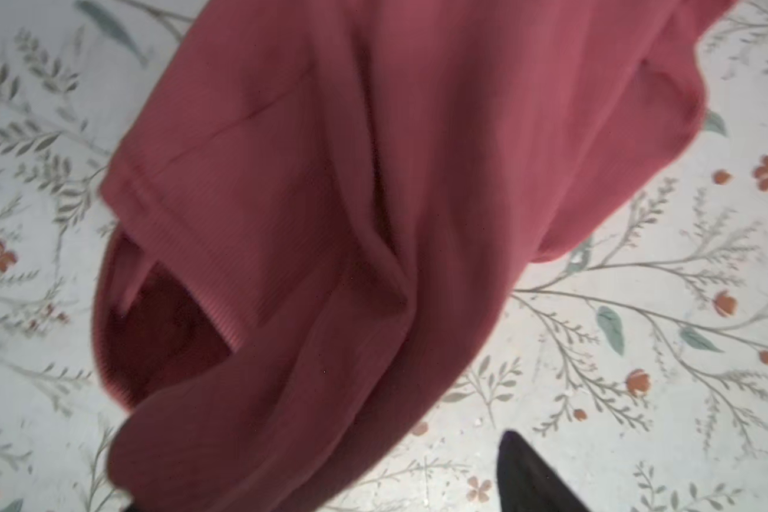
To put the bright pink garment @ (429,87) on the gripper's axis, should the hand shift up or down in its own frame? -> Up.
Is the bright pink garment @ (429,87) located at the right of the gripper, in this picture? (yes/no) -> Yes.
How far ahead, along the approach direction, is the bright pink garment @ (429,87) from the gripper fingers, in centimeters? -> About 7.3cm.
